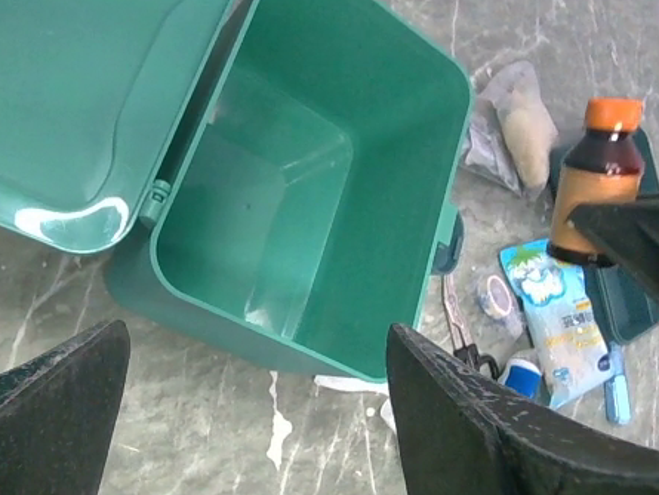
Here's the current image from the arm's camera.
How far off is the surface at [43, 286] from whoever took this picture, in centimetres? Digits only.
34

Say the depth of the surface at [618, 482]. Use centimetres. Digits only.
5

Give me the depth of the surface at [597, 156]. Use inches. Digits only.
14

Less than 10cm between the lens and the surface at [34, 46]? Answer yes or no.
no

